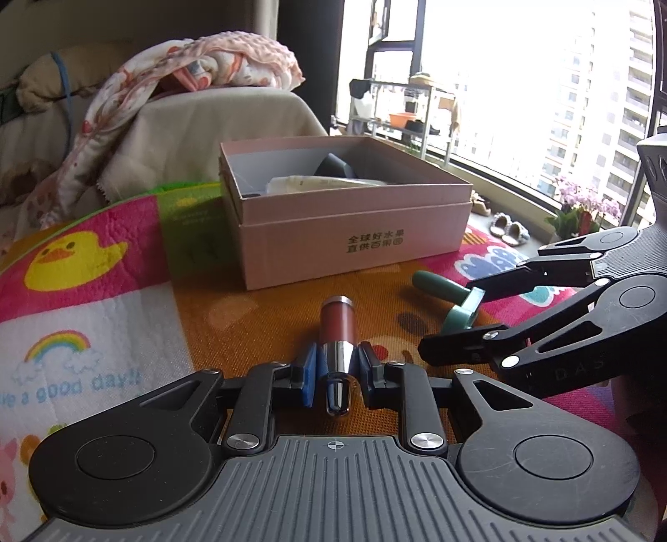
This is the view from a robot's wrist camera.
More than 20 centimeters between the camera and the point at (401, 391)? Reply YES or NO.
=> NO
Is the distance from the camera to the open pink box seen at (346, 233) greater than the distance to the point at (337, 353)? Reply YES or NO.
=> YES
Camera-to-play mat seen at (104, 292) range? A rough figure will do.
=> Approx. 19 centimeters
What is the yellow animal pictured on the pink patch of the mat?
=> It is a duck.
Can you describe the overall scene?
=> A colourful patterned mat is spread out in a bright room, with a pink open-topped box and some small items on it. Black gripper jaws are in the foreground, holding a small reddish-brown and silver cylinder. Behind are covered furniture with a patterned blanket and a large window looking out on a tall building.
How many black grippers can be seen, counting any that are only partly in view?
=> There are two black grippers.
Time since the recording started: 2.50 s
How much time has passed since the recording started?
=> 2.50 s have passed since the recording started.
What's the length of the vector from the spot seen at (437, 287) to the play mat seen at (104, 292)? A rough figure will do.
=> Approx. 25 centimeters
